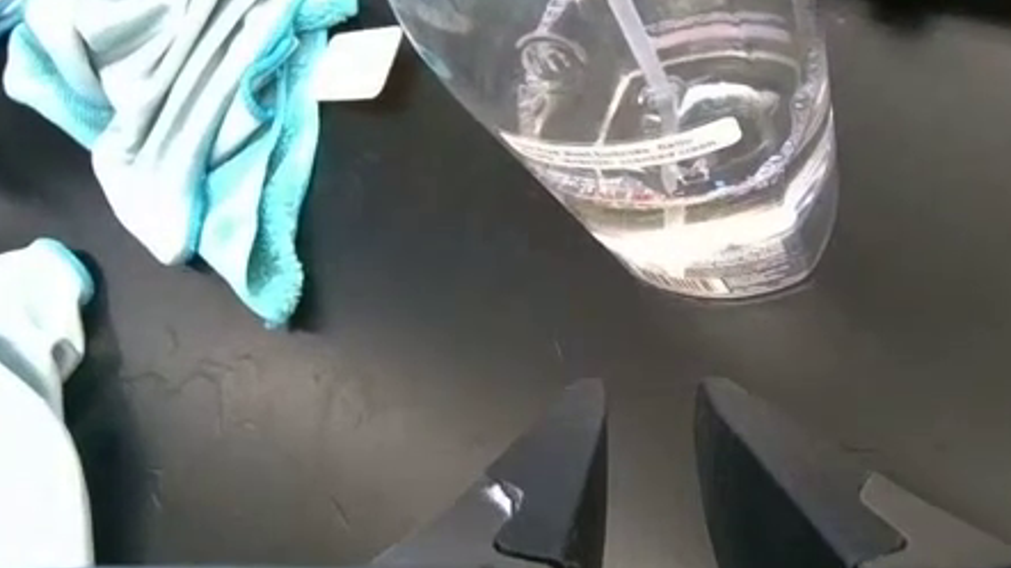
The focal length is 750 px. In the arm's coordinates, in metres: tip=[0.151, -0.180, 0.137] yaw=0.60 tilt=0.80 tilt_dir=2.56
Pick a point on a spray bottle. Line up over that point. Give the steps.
Spray bottle: pixel (648, 90)
Spot straight below the gripper: (795, 505)
Offset right in the image ~ -0.005 m
Offset up in the image ~ 0.064 m
Image right, in the arm's axes = (cos(yaw), sin(yaw)) = (cos(0.60), sin(0.60)) = (0.825, 0.565)
Image up, in the arm's axes = (-sin(yaw), cos(yaw)) = (-0.565, 0.825)
Move = offset right * image right + offset up * image up = -0.005 * (0.825, 0.565) + 0.064 * (-0.565, 0.825) = (-0.040, 0.050) m
Target = tip + move = (0.151, -0.180) + (-0.040, 0.050) = (0.111, -0.130) m
Length of the move = sqrt((-0.040)**2 + 0.050**2) = 0.064 m
Lined up already (within 0.02 m)? 0.064 >= 0.02, so no
